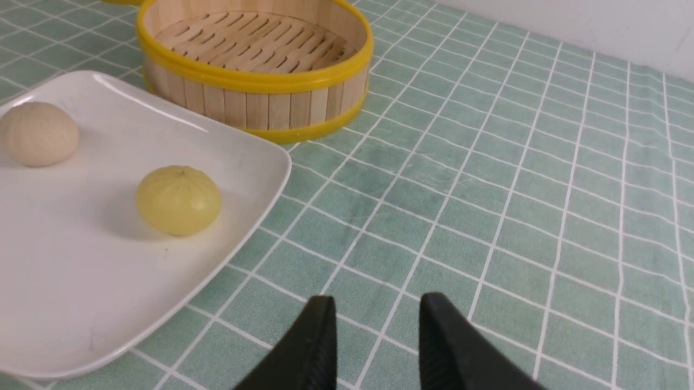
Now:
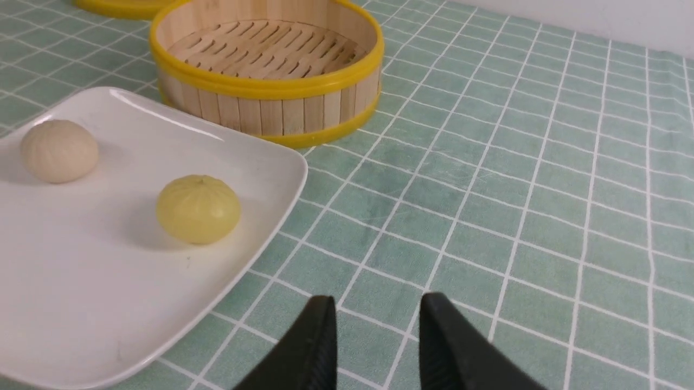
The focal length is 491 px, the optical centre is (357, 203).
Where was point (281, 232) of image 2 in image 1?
[261, 227]
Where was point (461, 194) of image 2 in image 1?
[441, 197]
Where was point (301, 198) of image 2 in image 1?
[283, 194]
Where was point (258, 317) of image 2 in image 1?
[234, 312]
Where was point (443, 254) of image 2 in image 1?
[421, 257]
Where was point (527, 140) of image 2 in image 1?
[508, 147]
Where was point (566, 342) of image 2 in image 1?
[534, 349]
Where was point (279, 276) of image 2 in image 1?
[257, 272]
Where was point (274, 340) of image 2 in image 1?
[250, 336]
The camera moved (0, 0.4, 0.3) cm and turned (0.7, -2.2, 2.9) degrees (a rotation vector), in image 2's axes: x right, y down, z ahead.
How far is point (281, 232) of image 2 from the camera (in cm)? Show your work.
Same point in image 1: (261, 227)
Lens distortion: small
Without the rotation = (261, 227) rotated by (-0.7, 2.2, -2.9) degrees = (282, 237)
Disparity in y = 237 - 232 = 5 px, too small to triangulate
Estimated depth ≈ 37.0 cm
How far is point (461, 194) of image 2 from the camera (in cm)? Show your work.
Same point in image 1: (441, 197)
Lens distortion: small
Without the rotation = (441, 197) rotated by (-0.7, 2.2, -2.9) degrees = (460, 198)
Disparity in y = 198 - 194 = 4 px, too small to triangulate
Estimated depth ≈ 41.8 cm
